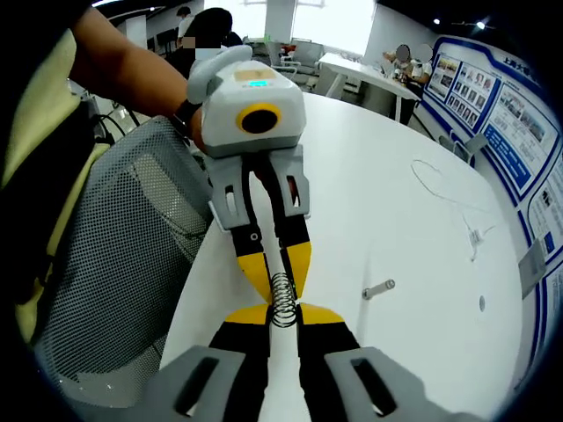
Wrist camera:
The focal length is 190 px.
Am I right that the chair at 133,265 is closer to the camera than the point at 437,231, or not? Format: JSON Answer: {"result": true}
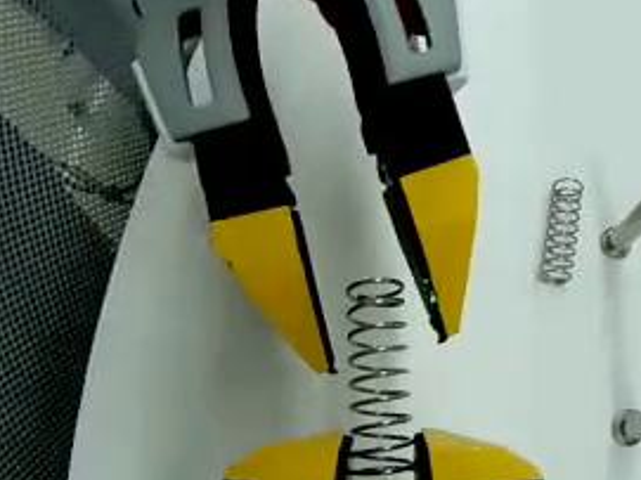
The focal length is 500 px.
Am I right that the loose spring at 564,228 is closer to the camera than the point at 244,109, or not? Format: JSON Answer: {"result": false}
